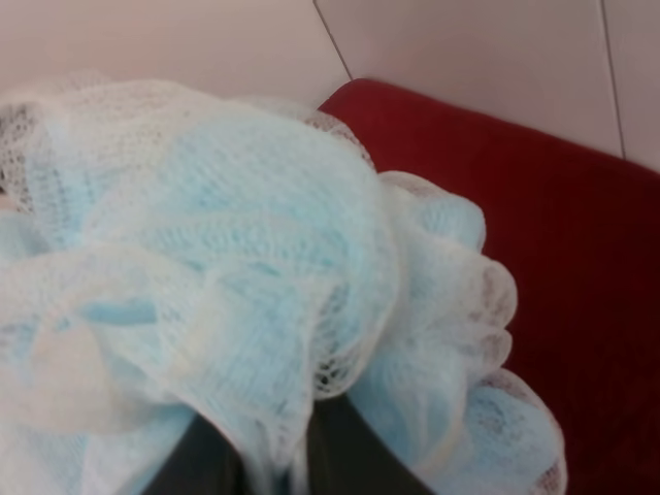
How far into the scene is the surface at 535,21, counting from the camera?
61.4 cm.
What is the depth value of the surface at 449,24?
69.1 cm.
